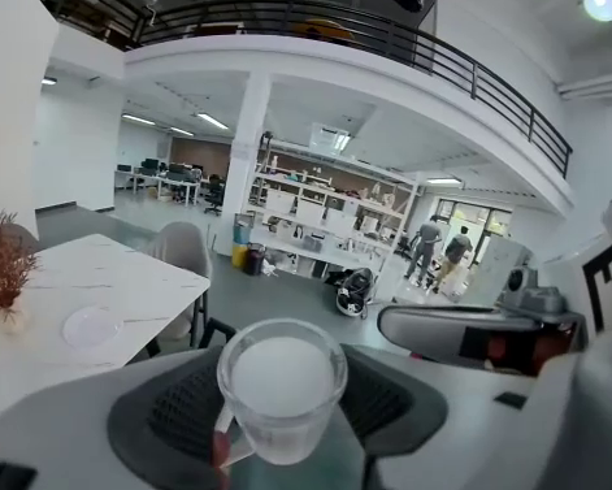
Q1. Next: the white marble table seen at (x=142, y=281) or the spot at pixel (x=211, y=269), which is closer to the camera?
A1. the white marble table seen at (x=142, y=281)

Q2. Estimate the camera's range to the spot at pixel (x=364, y=313).
A2. 6.9 ft

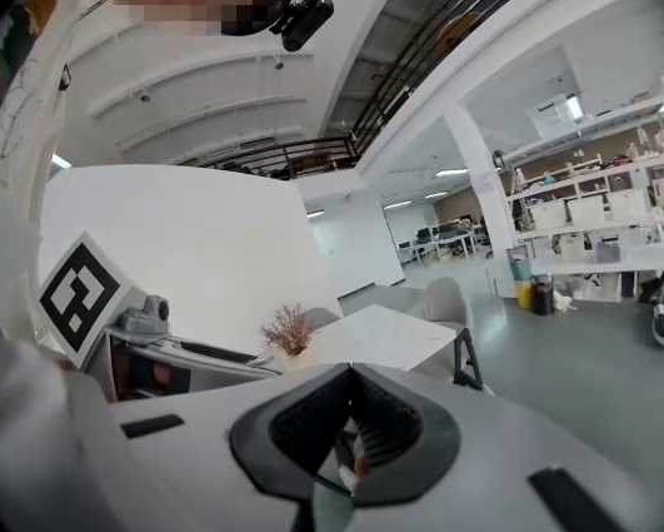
Q3. Next: the spot at pixel (x=295, y=272) or the spot at pixel (x=467, y=327), which is closer to the camera?
A3. the spot at pixel (x=467, y=327)

Q4. Estimate the camera's range to the spot at pixel (x=314, y=301).
A4. 6.1 ft

